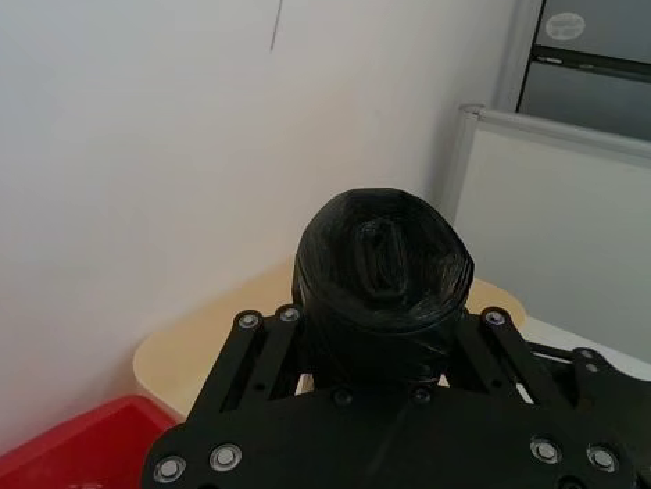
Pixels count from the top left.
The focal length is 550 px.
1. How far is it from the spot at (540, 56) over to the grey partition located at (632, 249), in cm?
Approx. 49 cm.
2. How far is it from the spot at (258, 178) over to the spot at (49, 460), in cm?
Approx. 29 cm.
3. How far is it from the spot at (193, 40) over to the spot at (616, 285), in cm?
Approx. 88 cm.
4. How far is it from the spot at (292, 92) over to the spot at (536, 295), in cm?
Approx. 74 cm.
